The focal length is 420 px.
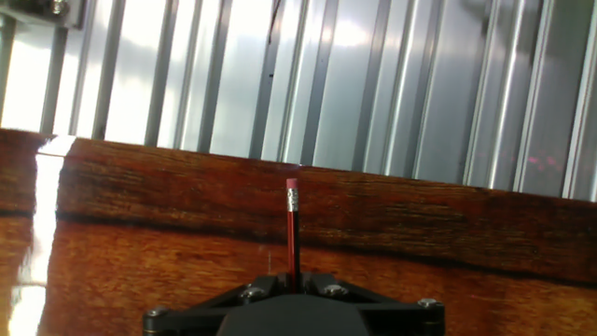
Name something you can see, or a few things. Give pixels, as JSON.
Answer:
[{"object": "pencil", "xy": [292, 229]}]

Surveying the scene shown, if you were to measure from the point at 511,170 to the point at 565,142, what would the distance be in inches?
1.83

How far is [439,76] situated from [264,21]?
140 mm

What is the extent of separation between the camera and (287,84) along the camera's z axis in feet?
1.053

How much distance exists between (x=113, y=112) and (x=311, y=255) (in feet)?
0.605

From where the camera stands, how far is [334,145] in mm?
322

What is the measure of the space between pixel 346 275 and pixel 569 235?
171 millimetres

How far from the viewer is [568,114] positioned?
0.322 m

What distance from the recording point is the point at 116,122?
0.320 metres

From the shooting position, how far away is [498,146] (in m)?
0.322

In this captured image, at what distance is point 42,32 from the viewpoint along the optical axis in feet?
1.046

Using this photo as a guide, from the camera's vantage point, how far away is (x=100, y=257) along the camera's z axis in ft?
1.044

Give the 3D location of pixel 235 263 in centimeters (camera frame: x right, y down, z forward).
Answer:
(-5.0, 7.5, 31.9)

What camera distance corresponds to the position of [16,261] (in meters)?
0.318

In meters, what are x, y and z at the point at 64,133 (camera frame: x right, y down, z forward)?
(-0.179, -0.023, 0.320)
